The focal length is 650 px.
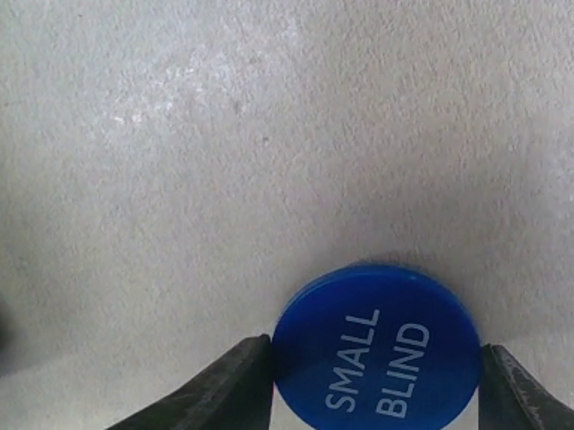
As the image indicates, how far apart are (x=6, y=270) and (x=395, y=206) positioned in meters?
0.097

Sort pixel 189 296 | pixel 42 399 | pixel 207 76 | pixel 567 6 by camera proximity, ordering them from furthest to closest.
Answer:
1. pixel 42 399
2. pixel 189 296
3. pixel 207 76
4. pixel 567 6

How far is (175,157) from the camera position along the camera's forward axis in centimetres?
14.9

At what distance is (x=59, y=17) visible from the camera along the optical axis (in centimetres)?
14.3

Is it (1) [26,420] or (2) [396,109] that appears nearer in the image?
(2) [396,109]

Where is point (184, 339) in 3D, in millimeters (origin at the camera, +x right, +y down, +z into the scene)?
(-25, 32, 169)

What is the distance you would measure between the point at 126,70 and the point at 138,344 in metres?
0.069

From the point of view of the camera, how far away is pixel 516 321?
147 millimetres

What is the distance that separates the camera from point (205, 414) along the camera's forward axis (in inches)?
3.90

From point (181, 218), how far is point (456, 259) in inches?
2.52

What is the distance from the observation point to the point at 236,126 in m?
0.143

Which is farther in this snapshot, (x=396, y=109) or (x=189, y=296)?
(x=189, y=296)

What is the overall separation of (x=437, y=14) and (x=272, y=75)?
36mm

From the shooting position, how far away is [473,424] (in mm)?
162

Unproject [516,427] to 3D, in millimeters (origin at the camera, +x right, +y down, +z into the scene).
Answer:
(33, 31, 87)

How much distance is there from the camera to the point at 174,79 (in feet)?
0.468

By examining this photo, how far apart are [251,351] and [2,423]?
0.103 m

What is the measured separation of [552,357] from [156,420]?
0.098 metres

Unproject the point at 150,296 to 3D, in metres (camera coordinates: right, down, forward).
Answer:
(-0.033, 0.020, 0.166)

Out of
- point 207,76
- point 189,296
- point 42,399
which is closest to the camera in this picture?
point 207,76

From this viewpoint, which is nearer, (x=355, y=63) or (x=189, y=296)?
(x=355, y=63)

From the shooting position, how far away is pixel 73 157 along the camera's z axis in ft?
0.509

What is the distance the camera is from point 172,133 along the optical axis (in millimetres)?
147
